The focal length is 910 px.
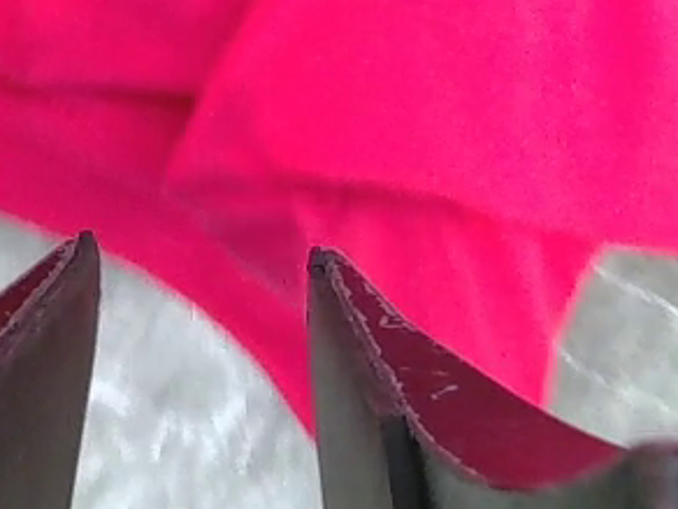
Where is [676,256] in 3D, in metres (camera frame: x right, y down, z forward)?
(0.079, 0.000, 0.225)

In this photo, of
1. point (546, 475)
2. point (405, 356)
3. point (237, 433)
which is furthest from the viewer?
point (237, 433)

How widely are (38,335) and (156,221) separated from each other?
0.086 metres

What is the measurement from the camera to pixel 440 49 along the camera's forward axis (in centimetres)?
18.4

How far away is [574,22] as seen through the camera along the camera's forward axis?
0.189 m

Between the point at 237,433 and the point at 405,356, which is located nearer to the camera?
the point at 405,356

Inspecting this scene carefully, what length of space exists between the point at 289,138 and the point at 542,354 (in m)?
0.078

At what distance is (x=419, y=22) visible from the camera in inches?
7.17

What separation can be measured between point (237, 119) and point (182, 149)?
13 mm

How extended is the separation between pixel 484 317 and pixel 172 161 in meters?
0.077

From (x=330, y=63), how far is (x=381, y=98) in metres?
0.013

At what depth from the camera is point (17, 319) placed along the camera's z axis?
0.343 feet

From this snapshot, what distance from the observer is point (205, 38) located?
0.576 feet

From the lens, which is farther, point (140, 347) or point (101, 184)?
point (140, 347)

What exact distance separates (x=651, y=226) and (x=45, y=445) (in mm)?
147

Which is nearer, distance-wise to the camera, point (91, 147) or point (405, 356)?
point (405, 356)

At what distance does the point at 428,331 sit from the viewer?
20.5 centimetres

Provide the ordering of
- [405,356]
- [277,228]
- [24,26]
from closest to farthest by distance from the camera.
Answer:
[405,356]
[24,26]
[277,228]

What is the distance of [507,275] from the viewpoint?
0.677 ft

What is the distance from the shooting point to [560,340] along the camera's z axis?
0.227 m

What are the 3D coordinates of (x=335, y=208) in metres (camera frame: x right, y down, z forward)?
(-0.001, -0.010, 0.194)

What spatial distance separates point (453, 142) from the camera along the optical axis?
0.623ft

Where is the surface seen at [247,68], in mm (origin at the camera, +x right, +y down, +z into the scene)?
(-18, -37, 177)
